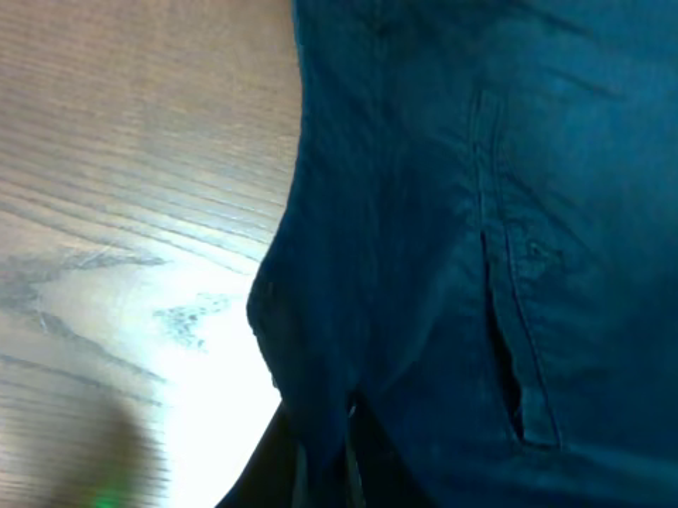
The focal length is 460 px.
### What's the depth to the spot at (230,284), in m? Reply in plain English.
The spot at (230,284) is at a depth of 0.253 m.

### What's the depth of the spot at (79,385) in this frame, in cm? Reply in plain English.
Measured from the camera, the spot at (79,385) is 25.5 cm away.

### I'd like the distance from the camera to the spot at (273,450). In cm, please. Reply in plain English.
The range from the camera to the spot at (273,450) is 6.9 cm.

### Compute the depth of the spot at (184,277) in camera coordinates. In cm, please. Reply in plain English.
From the viewpoint of this photo, the spot at (184,277) is 24.9 cm away.

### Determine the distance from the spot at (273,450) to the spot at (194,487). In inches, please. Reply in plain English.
Measured point to point, the spot at (273,450) and the spot at (194,487) are 9.9 in apart.

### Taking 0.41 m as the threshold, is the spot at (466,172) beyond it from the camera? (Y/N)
N

